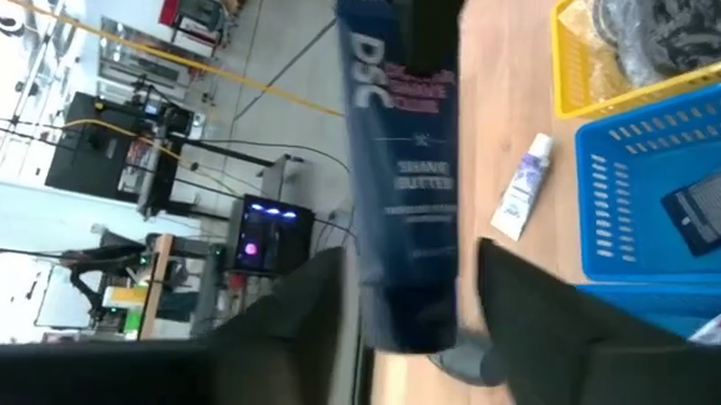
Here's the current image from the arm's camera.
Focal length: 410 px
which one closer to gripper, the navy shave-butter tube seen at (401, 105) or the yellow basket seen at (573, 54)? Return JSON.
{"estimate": "navy shave-butter tube"}
